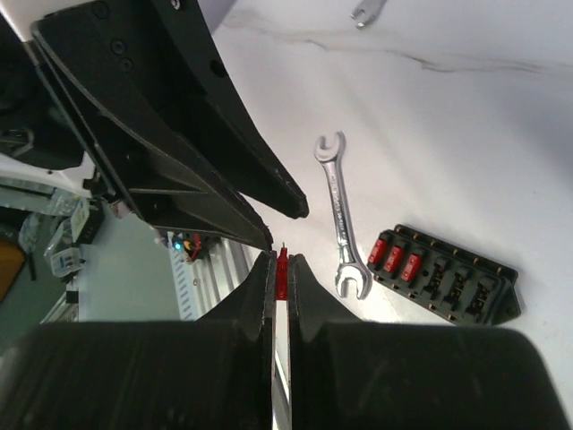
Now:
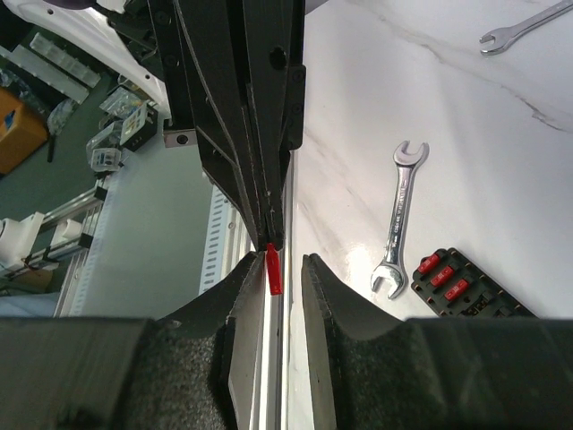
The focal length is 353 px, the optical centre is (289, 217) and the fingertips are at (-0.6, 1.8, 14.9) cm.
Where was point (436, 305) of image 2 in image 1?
[402, 290]
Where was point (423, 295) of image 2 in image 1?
[388, 283]
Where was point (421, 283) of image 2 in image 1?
[379, 273]
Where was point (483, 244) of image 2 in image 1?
[425, 208]
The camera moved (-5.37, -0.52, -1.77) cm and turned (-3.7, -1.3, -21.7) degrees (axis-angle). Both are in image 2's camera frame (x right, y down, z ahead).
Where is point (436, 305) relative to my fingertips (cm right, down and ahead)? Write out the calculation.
Match in image 1: (402, 290)
Lens distortion: small
Without the rotation = (402, 290) rotated by (3.7, 1.3, 21.7) degrees = (378, 305)
Disparity in x = 378 - 436 = -58 px
Pixels from centre = 378 - 289 = 89 px
Depth = (focal length * move right - pixels from centre * move ahead) / disparity = (353 * (-5.37) - 89 * (-1.77)) / (-58) = (-1895.61 - (-157.53)) / (-58) = -1738.08 / (-58) = 30.0 cm
Right of the camera: about 12.6 cm
Down from the camera: about 7.6 cm
From the fingertips = (right, down, depth) - fingertips = (12.6, 7.6, 30.0) - (-0.6, 1.8, 14.9) = (13.2, 5.8, 15.1) cm
Between the fingers? no
